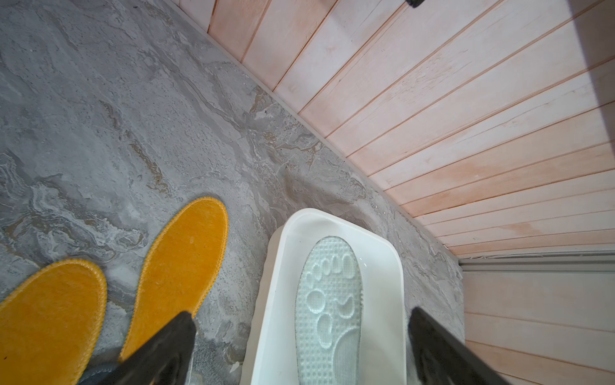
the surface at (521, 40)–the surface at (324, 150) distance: 0.296 m
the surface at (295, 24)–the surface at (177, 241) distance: 0.324 m
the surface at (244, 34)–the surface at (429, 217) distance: 0.574 m
